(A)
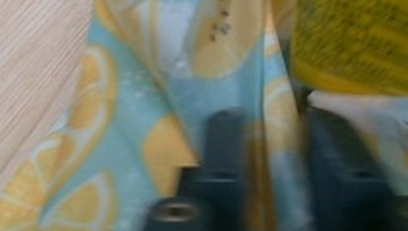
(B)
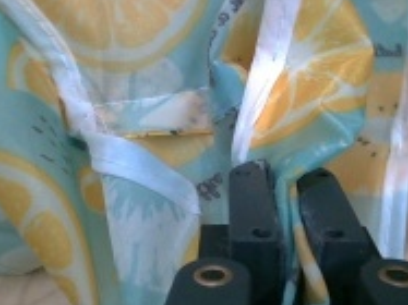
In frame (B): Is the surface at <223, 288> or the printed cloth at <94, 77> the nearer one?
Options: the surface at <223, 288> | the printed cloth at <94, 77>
the surface at <223, 288>

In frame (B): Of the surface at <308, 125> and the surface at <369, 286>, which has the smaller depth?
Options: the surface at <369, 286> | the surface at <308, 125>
the surface at <369, 286>

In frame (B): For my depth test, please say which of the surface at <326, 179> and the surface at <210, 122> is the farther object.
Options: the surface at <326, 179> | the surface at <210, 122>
the surface at <210, 122>

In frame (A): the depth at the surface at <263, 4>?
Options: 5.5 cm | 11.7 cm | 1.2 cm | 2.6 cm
11.7 cm

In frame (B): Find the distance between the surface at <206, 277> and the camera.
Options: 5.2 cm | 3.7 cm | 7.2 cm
7.2 cm

